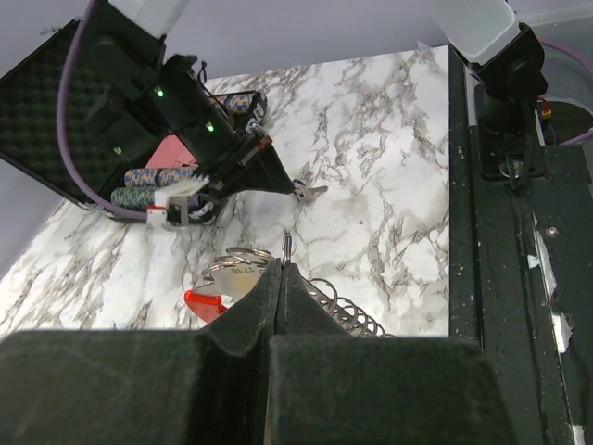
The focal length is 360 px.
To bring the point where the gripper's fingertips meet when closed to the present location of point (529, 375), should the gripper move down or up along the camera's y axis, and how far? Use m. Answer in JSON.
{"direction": "down", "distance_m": 0.114}

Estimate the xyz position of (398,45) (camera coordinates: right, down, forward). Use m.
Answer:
(0.204, -0.369, 0.735)

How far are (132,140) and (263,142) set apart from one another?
0.147m

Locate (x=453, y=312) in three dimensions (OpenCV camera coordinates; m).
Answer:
(0.160, 0.089, 0.373)

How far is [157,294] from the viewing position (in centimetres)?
49.7

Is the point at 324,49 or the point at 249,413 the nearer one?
the point at 249,413

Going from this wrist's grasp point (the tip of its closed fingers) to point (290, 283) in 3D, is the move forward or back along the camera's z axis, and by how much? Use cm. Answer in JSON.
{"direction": "back", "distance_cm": 3.0}

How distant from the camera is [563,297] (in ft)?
1.146

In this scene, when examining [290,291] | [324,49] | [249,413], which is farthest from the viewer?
[324,49]

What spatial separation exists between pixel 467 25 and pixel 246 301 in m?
0.392

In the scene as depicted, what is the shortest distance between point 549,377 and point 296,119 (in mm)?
519

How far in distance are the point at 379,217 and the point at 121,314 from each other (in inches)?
14.61

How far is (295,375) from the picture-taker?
31 mm

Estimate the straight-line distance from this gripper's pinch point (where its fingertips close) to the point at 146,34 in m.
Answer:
0.284

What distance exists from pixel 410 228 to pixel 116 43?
0.365 meters

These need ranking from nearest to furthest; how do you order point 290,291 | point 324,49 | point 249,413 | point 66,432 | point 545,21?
1. point 66,432
2. point 249,413
3. point 290,291
4. point 545,21
5. point 324,49

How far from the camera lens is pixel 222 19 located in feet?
2.517

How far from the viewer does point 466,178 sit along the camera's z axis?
1.548ft

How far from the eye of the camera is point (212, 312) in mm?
192

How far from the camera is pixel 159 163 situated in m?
0.644

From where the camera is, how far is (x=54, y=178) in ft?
1.845

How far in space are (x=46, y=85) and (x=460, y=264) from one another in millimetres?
670

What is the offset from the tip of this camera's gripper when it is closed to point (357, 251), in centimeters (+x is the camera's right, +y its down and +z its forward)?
(7.8, 1.2, 30.0)

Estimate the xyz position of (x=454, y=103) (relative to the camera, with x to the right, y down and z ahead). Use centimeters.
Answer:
(24.3, -19.3, 56.3)

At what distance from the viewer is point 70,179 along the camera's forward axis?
0.580m

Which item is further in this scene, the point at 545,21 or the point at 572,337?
the point at 545,21

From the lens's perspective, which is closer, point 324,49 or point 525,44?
point 525,44
